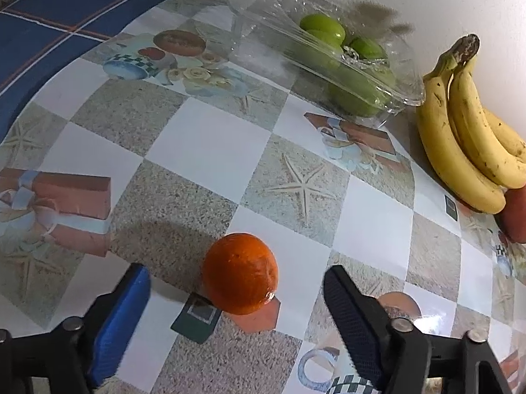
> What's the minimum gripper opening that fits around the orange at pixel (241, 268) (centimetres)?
Something like 3.5 centimetres.
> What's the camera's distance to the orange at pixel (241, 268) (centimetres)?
12.1 centimetres.
